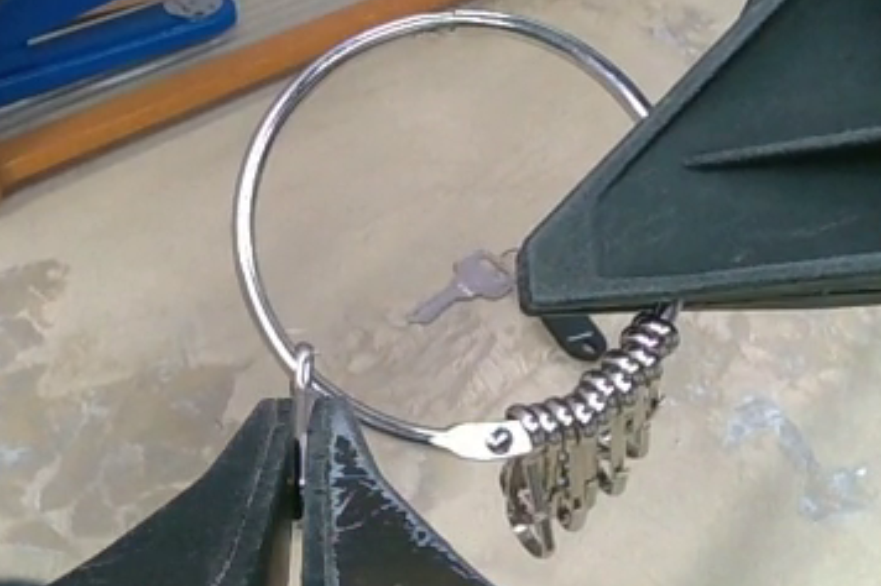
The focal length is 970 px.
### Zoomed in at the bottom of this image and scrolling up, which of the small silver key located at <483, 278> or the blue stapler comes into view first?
the small silver key

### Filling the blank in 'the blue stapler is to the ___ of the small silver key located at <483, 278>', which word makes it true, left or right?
left

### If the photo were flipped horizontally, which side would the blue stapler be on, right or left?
right

